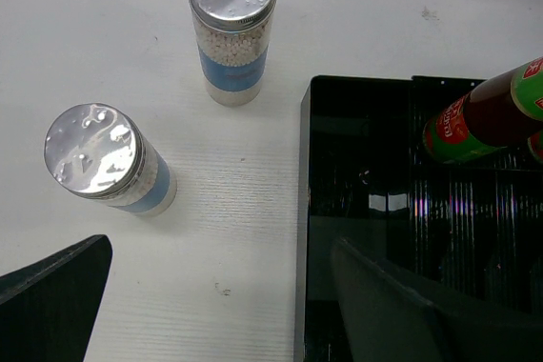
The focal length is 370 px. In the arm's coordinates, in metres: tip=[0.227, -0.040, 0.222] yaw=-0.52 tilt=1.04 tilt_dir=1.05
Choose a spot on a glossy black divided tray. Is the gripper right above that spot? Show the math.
Glossy black divided tray: pixel (461, 226)
Spot straight below the gripper: (226, 252)
Error right in the picture ≈ 0.225 m
Error up in the picture ≈ 0.026 m
Picture right, in the arm's axes = (cos(yaw), sin(yaw)) = (cos(-0.52), sin(-0.52)) = (0.868, -0.497)
Picture up, in the arm's axes = (-sin(yaw), cos(yaw)) = (0.497, 0.868)
Move = error right × picture right + error up × picture up = 0.225 × (0.868, -0.497) + 0.026 × (0.497, 0.868) = (0.208, -0.089) m
Goal = tip + move = (0.227, -0.040) + (0.208, -0.089) = (0.435, -0.129) m
Distance to move = √(0.208² + (-0.089)²) = 0.226 m
Lined up (within 0.02 m)? 0.226 ≥ 0.02, so no
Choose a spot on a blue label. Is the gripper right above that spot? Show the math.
Blue label: pixel (226, 78)
Spot straight below the gripper: (226, 252)
Error right in the picture ≈ -0.002 m
Error up in the picture ≈ 0.144 m
Picture right, in the arm's axes = (cos(yaw), sin(yaw)) = (cos(-0.52), sin(-0.52)) = (0.868, -0.497)
Picture up, in the arm's axes = (-sin(yaw), cos(yaw)) = (0.497, 0.868)
Move = error right × picture right + error up × picture up = -0.002 × (0.868, -0.497) + 0.144 × (0.497, 0.868) = (0.070, 0.126) m
Goal = tip + move = (0.227, -0.040) + (0.070, 0.126) = (0.297, 0.086) m
Distance to move = √(0.070² + 0.126²) = 0.144 m
Lined up (within 0.02 m)? 0.144 ≥ 0.02, so no
